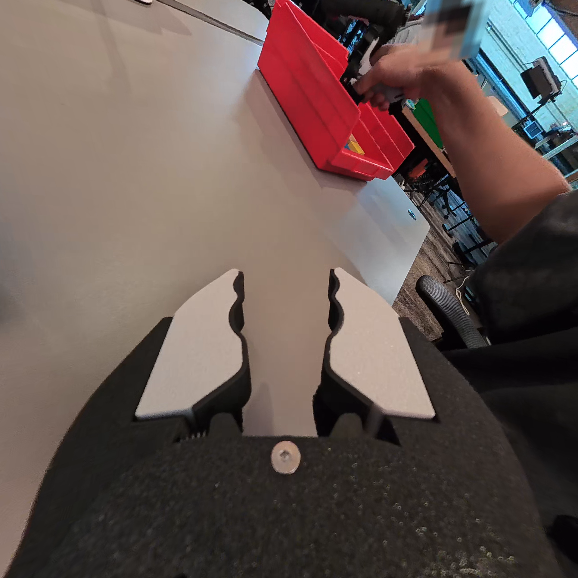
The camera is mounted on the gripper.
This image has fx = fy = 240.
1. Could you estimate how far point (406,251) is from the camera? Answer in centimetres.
The depth is 48.9cm.
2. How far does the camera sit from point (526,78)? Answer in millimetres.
Roughly 1872mm.
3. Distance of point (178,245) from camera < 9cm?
no
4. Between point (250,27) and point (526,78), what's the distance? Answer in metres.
It comes to 2.541m.
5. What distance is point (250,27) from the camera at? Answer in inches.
Looks like 22.0in.
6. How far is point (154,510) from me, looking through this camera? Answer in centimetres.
Approximately 4.2cm.
